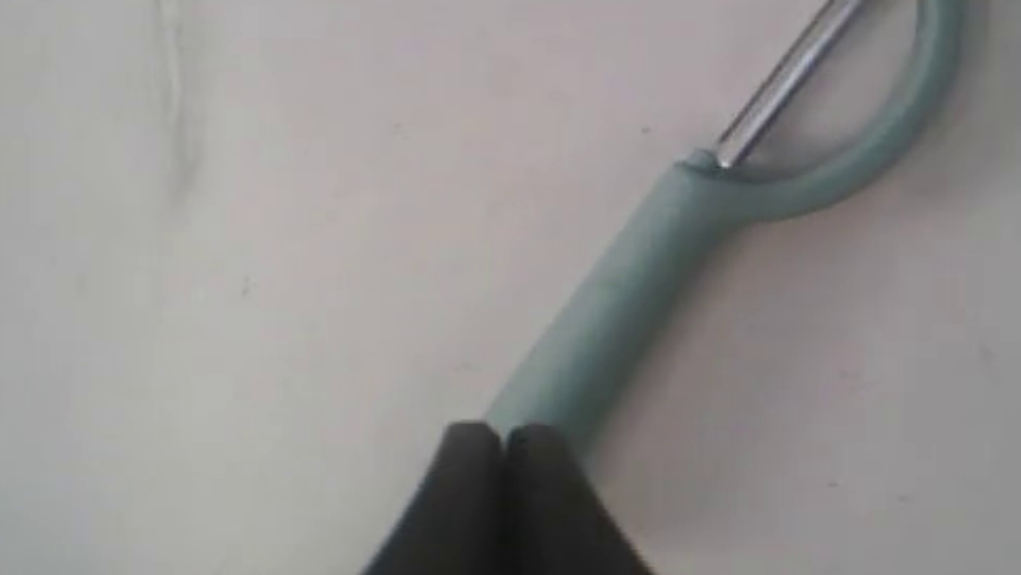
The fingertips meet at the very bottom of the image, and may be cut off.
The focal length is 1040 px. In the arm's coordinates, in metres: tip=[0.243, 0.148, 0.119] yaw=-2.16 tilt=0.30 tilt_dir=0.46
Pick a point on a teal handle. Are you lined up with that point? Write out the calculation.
Teal handle: pixel (567, 382)
Spot straight below the gripper: (616, 326)
Offset right in the image: about -0.010 m
Offset up in the image: about -0.012 m
Image right, in the arm's axes = (cos(yaw), sin(yaw)) = (cos(-2.16), sin(-2.16)) = (-0.556, -0.831)
Image up, in the arm's axes = (-sin(yaw), cos(yaw)) = (0.831, -0.556)
Move = offset right * image right + offset up * image up = -0.010 * (-0.556, -0.831) + (-0.012) * (0.831, -0.556) = (-0.004, 0.015) m
New position = tip + move = (0.243, 0.148) + (-0.004, 0.015) = (0.239, 0.163) m
Distance to move = sqrt((-0.004)^2 + 0.015^2) = 0.016 m
Lined up (within 0.02 m)? 0.016 < 0.02, so yes
